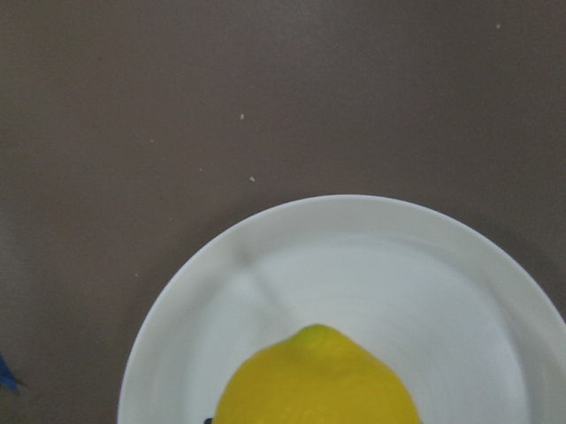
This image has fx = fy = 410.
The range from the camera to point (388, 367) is 17.0 cm.
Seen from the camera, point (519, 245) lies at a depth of 17.6 cm.
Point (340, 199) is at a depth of 17.2 cm.
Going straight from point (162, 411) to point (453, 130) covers 17.5 cm.
